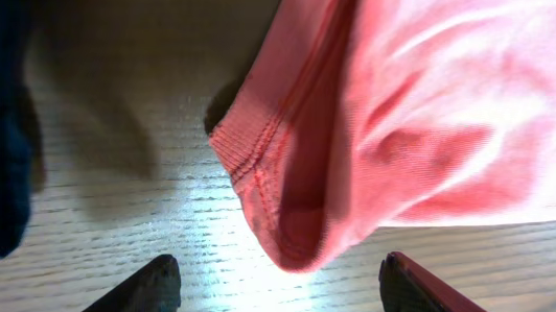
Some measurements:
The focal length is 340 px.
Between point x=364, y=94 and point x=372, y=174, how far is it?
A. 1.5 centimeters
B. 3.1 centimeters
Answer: B
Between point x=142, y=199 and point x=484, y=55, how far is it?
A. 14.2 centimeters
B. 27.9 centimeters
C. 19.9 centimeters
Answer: A
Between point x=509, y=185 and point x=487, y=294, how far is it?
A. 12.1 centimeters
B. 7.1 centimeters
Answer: B
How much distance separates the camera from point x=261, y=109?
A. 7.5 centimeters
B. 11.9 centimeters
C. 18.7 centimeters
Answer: B
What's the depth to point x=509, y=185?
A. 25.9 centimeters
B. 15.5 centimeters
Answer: B
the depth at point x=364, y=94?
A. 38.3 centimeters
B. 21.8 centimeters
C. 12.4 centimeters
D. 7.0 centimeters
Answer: C
